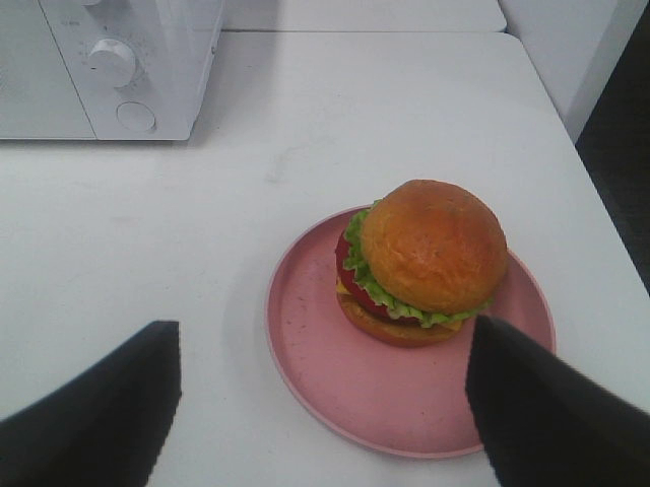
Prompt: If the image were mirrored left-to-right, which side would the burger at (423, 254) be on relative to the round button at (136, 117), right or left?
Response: left

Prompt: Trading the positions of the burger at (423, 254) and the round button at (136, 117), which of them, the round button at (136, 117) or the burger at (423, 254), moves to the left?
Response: the burger

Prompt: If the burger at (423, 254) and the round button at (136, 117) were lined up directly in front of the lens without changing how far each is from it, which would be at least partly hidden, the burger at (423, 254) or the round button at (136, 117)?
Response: the round button

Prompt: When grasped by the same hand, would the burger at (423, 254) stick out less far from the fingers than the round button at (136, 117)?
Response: no

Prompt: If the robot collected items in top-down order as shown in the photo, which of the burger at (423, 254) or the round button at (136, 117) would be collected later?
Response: the burger

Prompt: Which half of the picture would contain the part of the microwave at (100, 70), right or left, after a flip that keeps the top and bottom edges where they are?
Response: right

